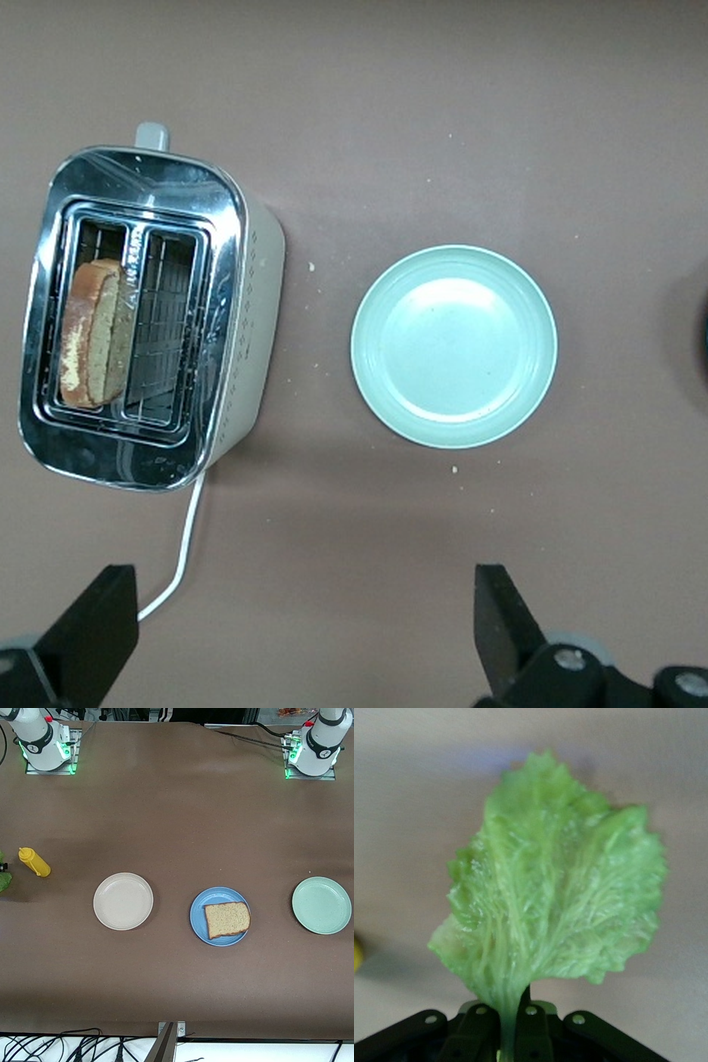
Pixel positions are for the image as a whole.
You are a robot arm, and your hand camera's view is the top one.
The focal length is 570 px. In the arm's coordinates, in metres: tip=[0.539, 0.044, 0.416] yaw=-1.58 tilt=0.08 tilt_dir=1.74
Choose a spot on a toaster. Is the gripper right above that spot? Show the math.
Toaster: pixel (254, 296)
Going straight down, the gripper lands at: (368, 380)
Offset right in the image ≈ -0.085 m
Offset up in the image ≈ 0.084 m
Image right, in the arm's axes = (cos(yaw), sin(yaw)) = (cos(-1.58), sin(-1.58)) = (-0.009, -1.000)
Image up, in the arm's axes = (-sin(yaw), cos(yaw)) = (1.000, -0.009)
Move = offset right × image right + offset up × image up = -0.085 × (-0.009, -1.000) + 0.084 × (1.000, -0.009) = (0.085, 0.084) m
Goal = tip + move = (0.539, 0.044) + (0.085, 0.084) = (0.624, 0.128) m
Distance to move = √(0.085² + 0.084²) = 0.120 m
Lined up (within 0.02 m)? 0.120 ≥ 0.02, so no
